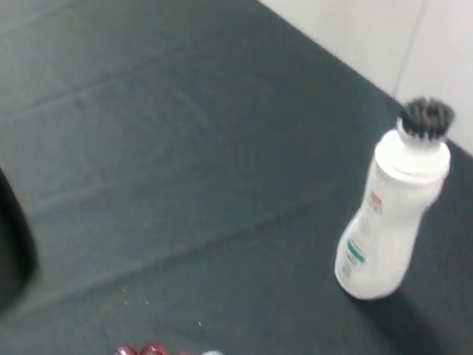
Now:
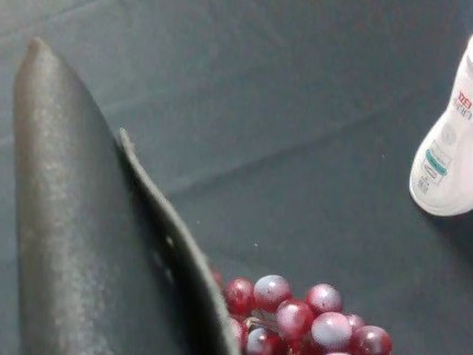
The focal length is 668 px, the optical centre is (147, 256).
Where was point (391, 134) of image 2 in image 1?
[318, 224]
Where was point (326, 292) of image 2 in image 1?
out of view
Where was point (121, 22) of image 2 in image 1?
[78, 119]
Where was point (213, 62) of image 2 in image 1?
[162, 156]
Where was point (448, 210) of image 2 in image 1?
[368, 294]
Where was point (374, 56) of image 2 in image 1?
[303, 155]
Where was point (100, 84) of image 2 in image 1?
[58, 174]
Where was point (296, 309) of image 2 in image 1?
out of view
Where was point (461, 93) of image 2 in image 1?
[372, 193]
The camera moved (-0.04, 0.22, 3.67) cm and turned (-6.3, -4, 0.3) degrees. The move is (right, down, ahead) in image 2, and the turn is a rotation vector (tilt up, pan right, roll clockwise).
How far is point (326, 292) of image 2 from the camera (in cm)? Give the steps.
In image 1: out of view, so can't triangulate
Estimated depth ≈ 34.2 cm
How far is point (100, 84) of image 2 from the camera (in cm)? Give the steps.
In image 1: (58, 174)
Lens distortion: small
Without the rotation = (58, 174) rotated by (6.3, 4, -0.3) degrees = (103, 99)
Shift in y = 99 − 84 = 15 px
Pixels from centre = 99 − 256 = -157 px
Depth = (focal length × move down − pixels from centre × move ahead) / shift = (668 × 0.22 − (-157) × 3.67) / 15 = (146.96 − (-576.19)) / 15 = 723.15 / 15 = 48.2 cm
